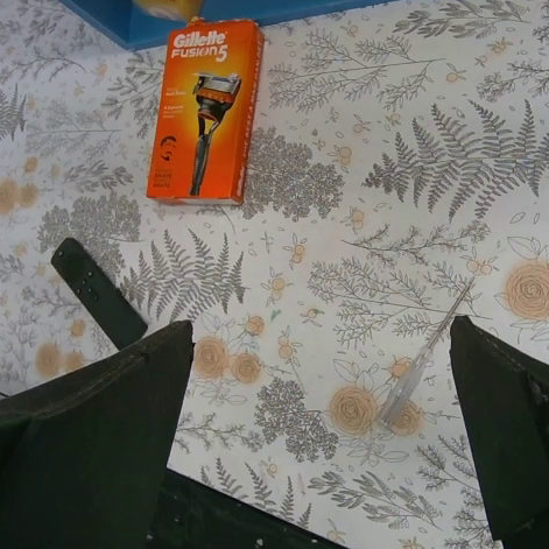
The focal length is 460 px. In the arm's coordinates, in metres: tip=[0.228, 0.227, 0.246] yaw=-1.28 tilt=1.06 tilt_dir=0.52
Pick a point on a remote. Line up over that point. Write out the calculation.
Remote: at (104, 301)
Going straight down, the gripper lands at: (433, 337)
Error right in the picture ≈ -0.331 m
Error up in the picture ≈ 0.037 m
Picture right, in the arm's axes = (cos(yaw), sin(yaw)) = (cos(-1.28), sin(-1.28)) = (0.287, -0.958)
Picture up, in the arm's axes = (-sin(yaw), cos(yaw)) = (0.958, 0.287)
Move = error right * picture right + error up * picture up = -0.331 * (0.287, -0.958) + 0.037 * (0.958, 0.287) = (-0.060, 0.328) m
Target = tip + move = (0.228, 0.227) + (-0.060, 0.328) = (0.168, 0.555) m
Length of the move = sqrt((-0.060)^2 + 0.328^2) = 0.333 m
Lined up before moving (within 0.02 m)? 0.333 >= 0.02, so no
